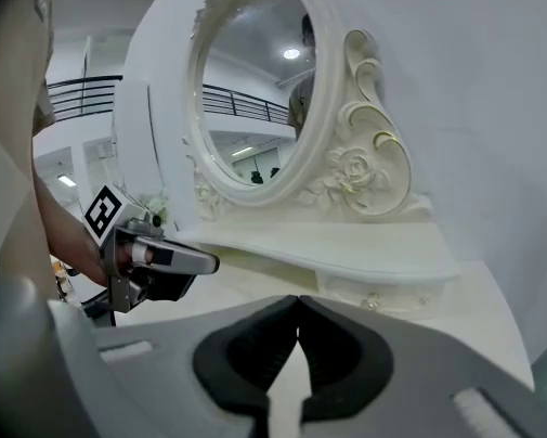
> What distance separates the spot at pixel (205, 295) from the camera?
Roughly 34.4 cm.
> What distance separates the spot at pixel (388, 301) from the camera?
Roughly 15.8 cm.
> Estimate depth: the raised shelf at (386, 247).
Roughly 18.3 cm.
